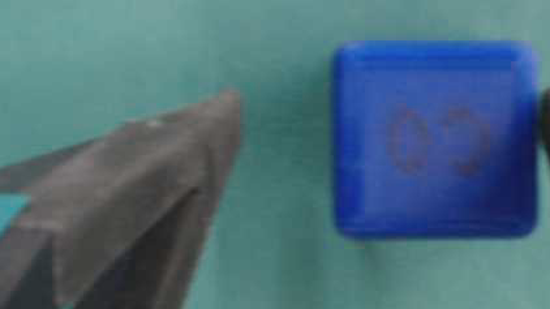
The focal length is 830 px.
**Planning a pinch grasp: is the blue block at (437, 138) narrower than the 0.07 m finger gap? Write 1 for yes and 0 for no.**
1

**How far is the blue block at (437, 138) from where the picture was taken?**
15.3 cm

